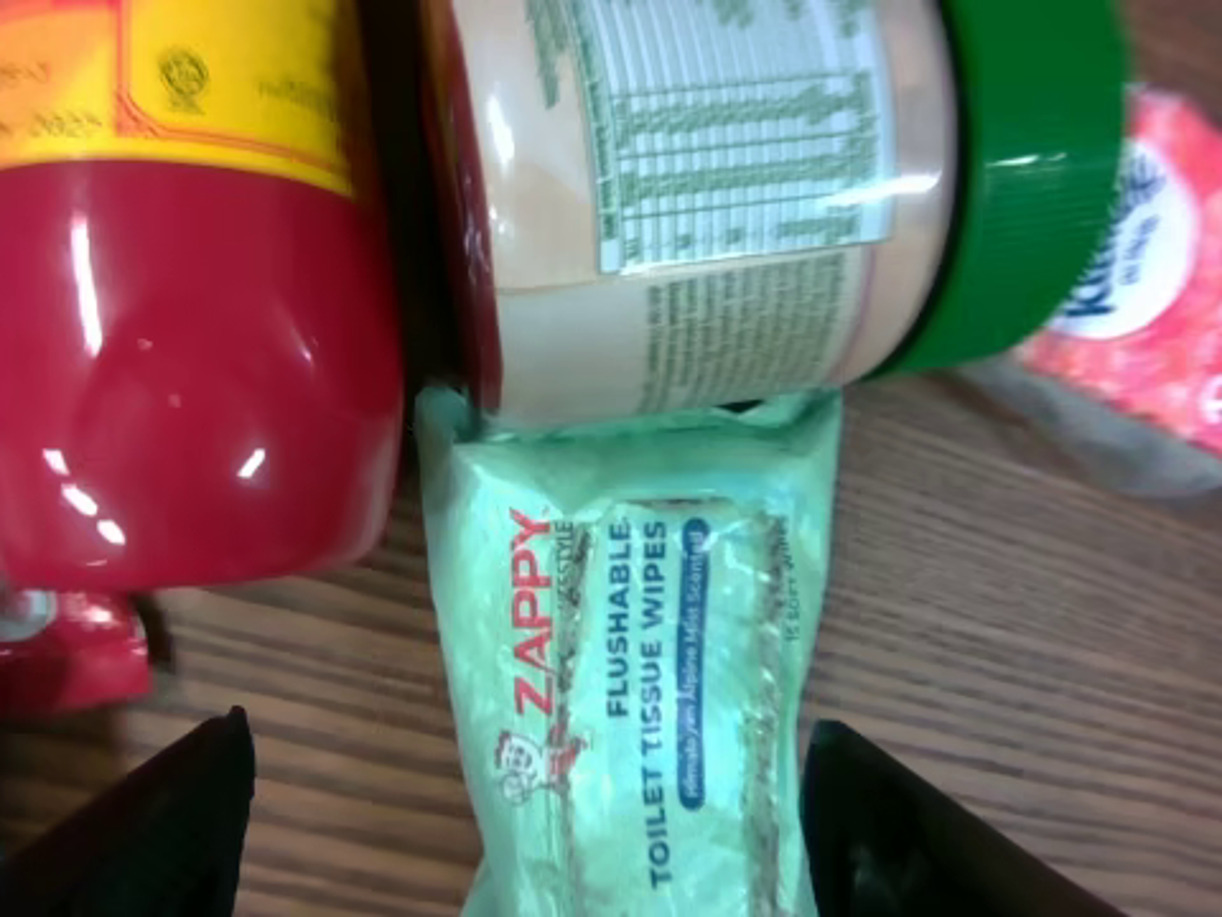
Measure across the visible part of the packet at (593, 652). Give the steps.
True span ≈ 6.3 cm
Endpoints: (446, 652), (808, 652)
Span in pixels = 808 - 446 = 362 px
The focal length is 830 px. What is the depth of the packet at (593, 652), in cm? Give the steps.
Distance from the camera = focal length * true span / span in pixels = 830 * 6.3 / 362 = 14.4 cm
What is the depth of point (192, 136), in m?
0.097
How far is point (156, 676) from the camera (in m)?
0.158
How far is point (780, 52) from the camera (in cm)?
9.5
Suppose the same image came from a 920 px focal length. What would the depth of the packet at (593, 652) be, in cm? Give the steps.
Distance from the camera = focal length * true span / span in pixels = 920 * 6.3 / 362 = 16.0 cm
